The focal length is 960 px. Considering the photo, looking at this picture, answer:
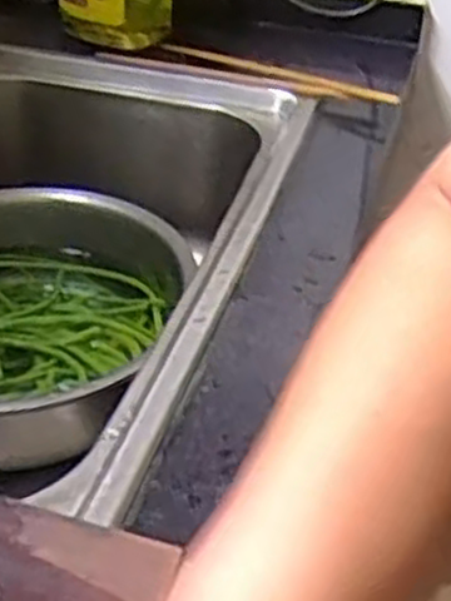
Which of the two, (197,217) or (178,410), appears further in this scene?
(197,217)

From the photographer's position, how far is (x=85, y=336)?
777 millimetres

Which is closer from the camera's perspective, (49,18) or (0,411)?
(0,411)

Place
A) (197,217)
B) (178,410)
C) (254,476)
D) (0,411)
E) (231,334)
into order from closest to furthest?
(254,476) < (178,410) < (231,334) < (0,411) < (197,217)

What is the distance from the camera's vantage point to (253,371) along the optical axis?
541 millimetres

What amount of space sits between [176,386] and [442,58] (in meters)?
0.611

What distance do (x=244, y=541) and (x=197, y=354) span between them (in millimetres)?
261

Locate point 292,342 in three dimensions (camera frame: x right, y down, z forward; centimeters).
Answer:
(3.9, 2.4, 56.2)

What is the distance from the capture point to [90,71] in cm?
92.1

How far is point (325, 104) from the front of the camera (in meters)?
0.837

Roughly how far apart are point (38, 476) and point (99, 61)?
16.17 inches

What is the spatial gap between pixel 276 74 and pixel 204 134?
0.090 m

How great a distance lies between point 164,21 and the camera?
0.952 metres

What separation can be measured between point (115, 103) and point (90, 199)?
0.360 ft

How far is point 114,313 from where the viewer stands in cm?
80.2

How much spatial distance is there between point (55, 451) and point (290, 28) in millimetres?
520

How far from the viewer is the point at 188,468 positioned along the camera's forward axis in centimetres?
47.7

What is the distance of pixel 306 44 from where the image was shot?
985mm

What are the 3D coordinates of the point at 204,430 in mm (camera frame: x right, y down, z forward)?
(-11, 65, 500)

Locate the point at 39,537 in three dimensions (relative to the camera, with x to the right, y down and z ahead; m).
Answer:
(-0.074, 0.094, 0.396)

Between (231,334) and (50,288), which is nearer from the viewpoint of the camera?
(231,334)

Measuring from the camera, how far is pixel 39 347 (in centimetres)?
77.0

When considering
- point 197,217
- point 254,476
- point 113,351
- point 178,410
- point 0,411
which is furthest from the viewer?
point 197,217
